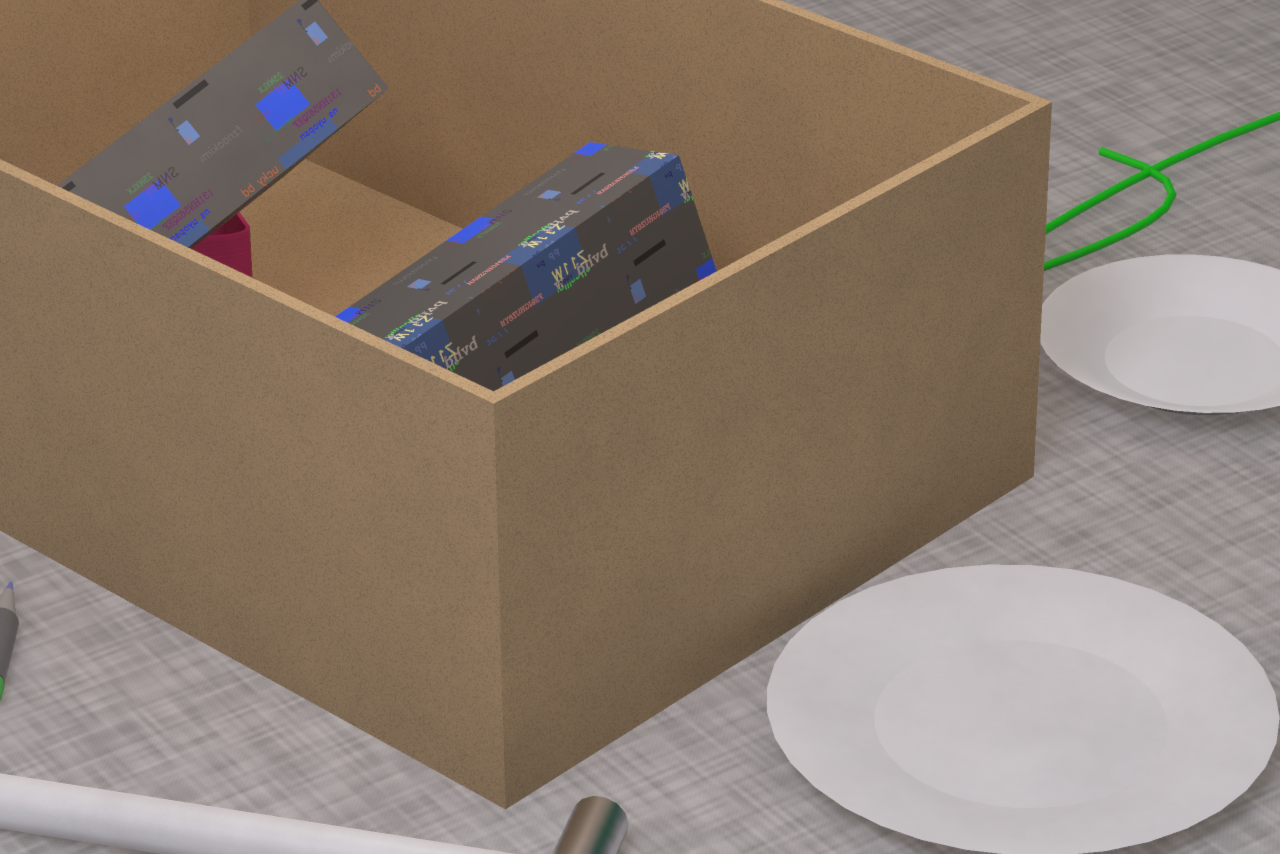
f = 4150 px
> the depth at the plate @ (1171, 332)? Reply in plain English.
2.32 metres from the camera.
> I'd like the distance from the camera to pixel (1072, 798). Reply in plain English.
I'd estimate 1.94 metres.
> Between the plate @ (1171, 332) and pixel (1072, 798), how far is it? Reply in plain English.
Best guess: 0.45 metres.
> Let me know the depth of pixel (1053, 134). Reply in plain English.
I'd say 2.53 metres.
> Tell me the distance from the viewpoint to pixel (929, 187). Reply in plain English.
Estimated at 2.02 metres.
